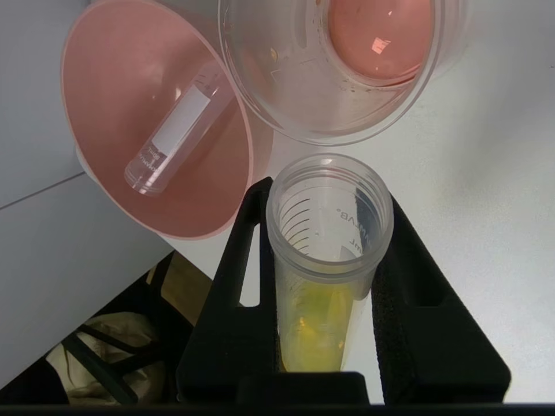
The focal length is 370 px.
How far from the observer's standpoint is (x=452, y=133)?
0.721 feet

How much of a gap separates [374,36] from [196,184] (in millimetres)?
163

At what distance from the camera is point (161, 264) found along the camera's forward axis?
1131 millimetres

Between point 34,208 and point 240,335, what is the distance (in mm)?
408

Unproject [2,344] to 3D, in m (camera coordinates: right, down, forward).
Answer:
(-0.366, 0.182, 0.501)

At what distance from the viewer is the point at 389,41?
21.0 centimetres

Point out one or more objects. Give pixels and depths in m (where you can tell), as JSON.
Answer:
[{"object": "pink bowl", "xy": [111, 87], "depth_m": 0.264}, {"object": "yellow test tube", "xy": [325, 260]}]

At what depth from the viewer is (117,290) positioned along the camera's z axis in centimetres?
74.3

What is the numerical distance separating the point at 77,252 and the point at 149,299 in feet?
1.948

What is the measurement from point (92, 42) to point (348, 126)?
16.9cm

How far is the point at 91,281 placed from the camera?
2.024 feet

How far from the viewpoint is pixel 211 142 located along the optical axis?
0.293m

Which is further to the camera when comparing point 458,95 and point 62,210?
point 62,210

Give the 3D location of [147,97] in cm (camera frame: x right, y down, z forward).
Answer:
(-9.8, -8.3, 28.2)

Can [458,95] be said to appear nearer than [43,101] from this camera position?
Yes

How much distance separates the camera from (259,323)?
74 mm

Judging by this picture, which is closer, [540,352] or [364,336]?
[540,352]

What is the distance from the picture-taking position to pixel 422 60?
207mm
